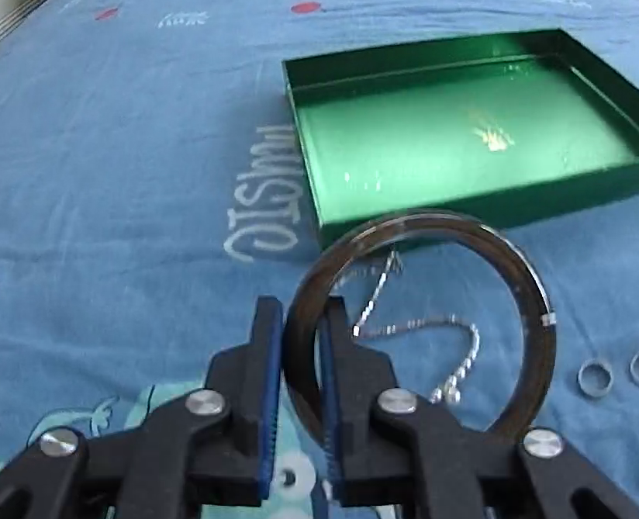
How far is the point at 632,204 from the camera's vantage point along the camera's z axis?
0.945ft

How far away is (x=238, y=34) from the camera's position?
1.773 ft

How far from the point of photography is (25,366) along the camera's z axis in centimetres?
26.1

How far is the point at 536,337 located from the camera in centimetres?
11.5

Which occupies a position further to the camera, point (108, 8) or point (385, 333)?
point (108, 8)

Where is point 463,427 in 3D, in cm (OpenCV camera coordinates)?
(2.6, 3.1, 8.0)

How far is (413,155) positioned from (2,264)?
1.099 ft

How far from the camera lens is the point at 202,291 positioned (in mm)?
286

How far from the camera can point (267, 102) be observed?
418mm

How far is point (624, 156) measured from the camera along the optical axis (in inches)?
12.55

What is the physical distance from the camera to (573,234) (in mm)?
278

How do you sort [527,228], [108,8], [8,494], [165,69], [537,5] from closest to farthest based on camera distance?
[8,494] < [527,228] < [165,69] < [537,5] < [108,8]

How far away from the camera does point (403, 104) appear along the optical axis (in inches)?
15.41

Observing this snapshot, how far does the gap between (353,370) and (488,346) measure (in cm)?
17.3

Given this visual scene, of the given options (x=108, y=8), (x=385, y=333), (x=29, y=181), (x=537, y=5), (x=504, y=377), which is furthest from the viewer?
(x=108, y=8)

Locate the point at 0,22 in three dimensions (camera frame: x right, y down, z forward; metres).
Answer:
(-1.002, -0.700, 1.100)

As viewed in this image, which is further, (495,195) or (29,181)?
(29,181)

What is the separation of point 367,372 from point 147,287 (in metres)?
0.23

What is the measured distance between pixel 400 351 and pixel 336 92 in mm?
259

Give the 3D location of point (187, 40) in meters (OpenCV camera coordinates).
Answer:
(-0.170, -0.276, 0.546)

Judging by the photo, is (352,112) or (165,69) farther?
(165,69)

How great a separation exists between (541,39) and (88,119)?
488mm

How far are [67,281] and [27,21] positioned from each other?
34.18 inches
